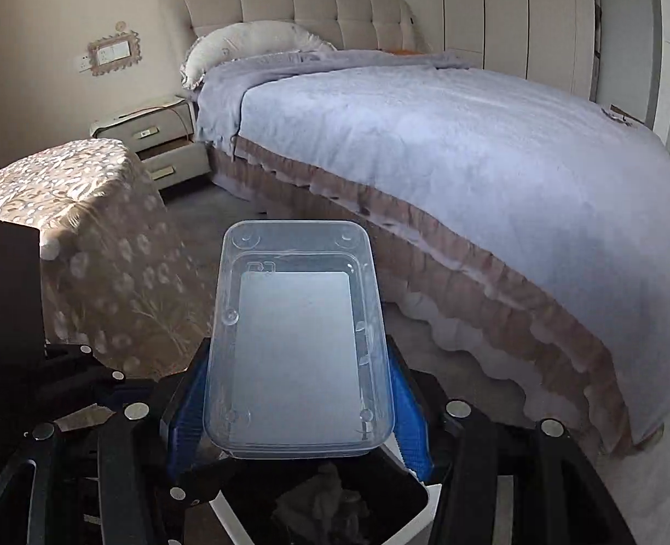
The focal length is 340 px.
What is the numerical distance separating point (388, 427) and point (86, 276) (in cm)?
27.5

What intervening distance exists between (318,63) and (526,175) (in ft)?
3.757

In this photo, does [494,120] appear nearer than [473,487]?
No

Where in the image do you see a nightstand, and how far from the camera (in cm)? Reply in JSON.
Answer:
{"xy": [151, 134], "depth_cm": 121.3}

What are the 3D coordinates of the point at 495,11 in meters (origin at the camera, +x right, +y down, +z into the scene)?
(1.525, -2.277, 2.059)

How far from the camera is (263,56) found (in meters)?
1.297

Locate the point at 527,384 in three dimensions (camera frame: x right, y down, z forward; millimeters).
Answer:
(396, 226, 576)

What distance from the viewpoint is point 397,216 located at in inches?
26.94

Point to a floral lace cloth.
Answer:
(25, 211)

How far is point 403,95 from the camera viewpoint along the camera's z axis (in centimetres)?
75.4

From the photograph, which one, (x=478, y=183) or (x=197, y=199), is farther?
(x=197, y=199)

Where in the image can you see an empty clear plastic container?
(299,342)

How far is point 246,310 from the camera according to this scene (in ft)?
0.368

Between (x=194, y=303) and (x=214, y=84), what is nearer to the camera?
(x=194, y=303)

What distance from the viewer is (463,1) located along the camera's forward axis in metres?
2.222

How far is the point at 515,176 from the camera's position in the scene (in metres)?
0.457

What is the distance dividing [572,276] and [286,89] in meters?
0.887

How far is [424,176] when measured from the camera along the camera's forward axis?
1.941 feet

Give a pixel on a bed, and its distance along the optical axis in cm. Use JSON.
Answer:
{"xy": [463, 150], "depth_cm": 52.0}

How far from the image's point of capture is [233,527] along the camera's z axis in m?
0.246

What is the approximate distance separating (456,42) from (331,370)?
3.532m
